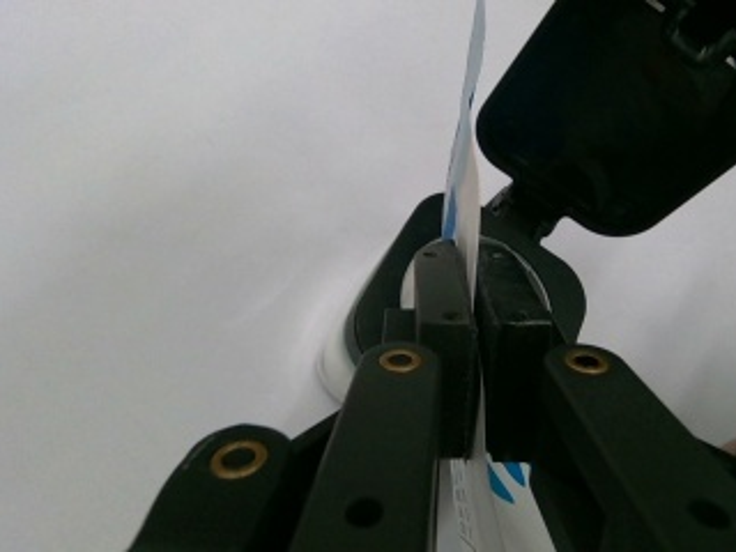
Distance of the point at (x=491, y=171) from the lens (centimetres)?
around 29.1 cm
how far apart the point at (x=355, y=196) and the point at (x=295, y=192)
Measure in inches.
around 1.2 in
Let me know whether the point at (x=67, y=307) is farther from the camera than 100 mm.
yes
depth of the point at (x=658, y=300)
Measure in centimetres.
around 29.1 cm
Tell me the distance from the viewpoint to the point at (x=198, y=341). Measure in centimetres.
around 21.9 cm
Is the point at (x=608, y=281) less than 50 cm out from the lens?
yes
